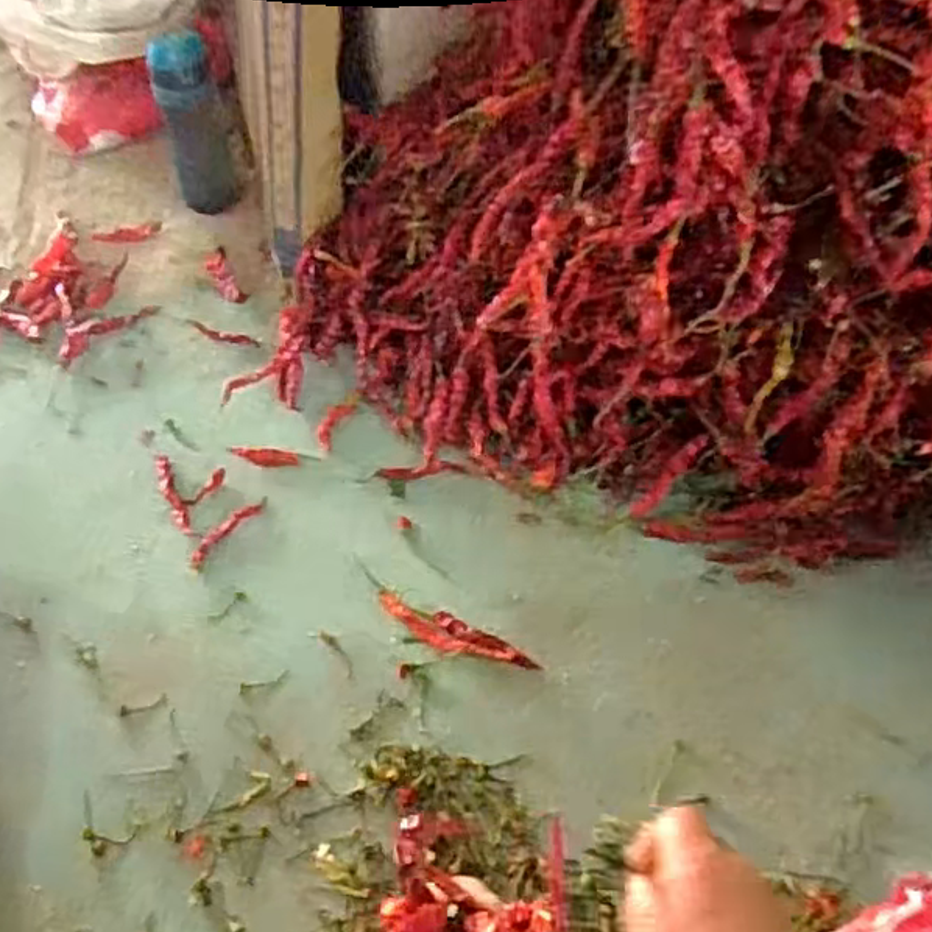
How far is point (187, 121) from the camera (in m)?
1.08
